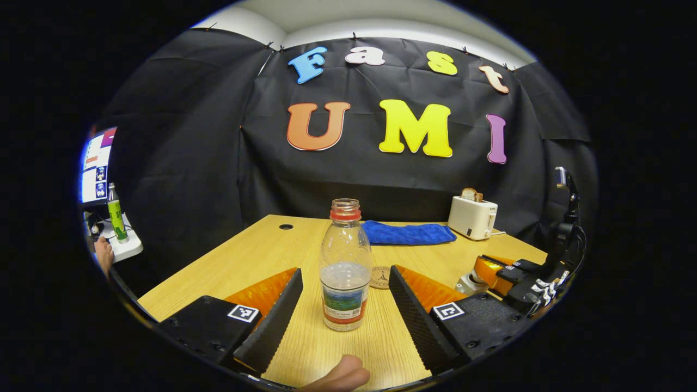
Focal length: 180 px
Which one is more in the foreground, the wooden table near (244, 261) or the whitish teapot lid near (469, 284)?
The whitish teapot lid.
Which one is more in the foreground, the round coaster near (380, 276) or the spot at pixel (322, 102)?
The round coaster near (380, 276).
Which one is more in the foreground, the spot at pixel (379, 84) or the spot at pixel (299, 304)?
The spot at pixel (299, 304).
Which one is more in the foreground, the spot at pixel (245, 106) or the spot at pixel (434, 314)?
The spot at pixel (434, 314).
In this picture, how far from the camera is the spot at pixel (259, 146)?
698 mm.
